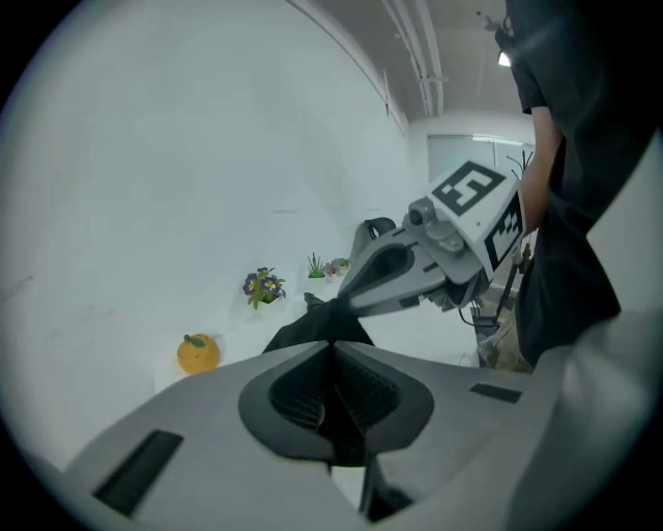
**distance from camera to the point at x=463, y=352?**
286 millimeters

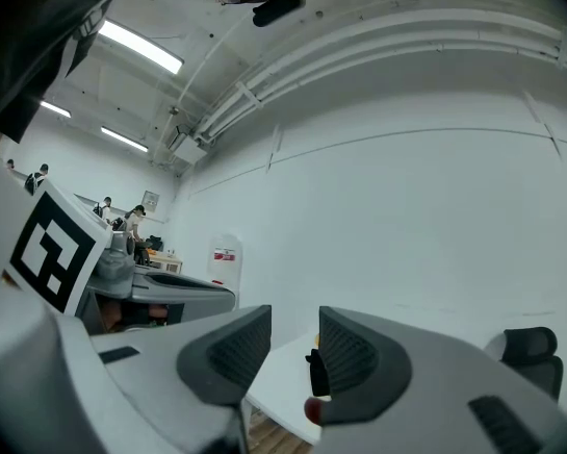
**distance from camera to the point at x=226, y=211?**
1954 millimeters

